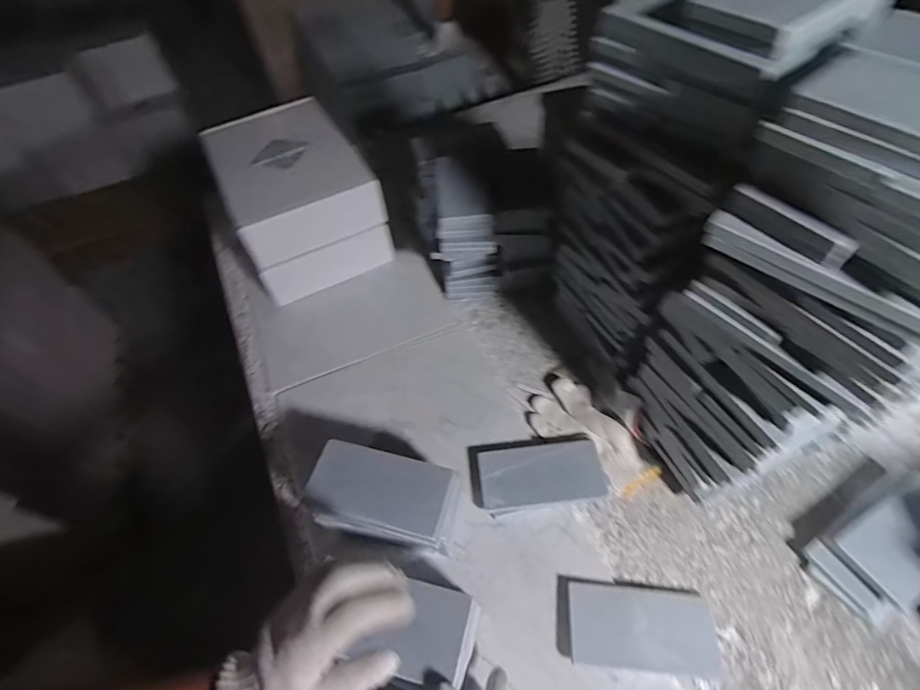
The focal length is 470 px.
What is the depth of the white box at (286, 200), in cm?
87.9
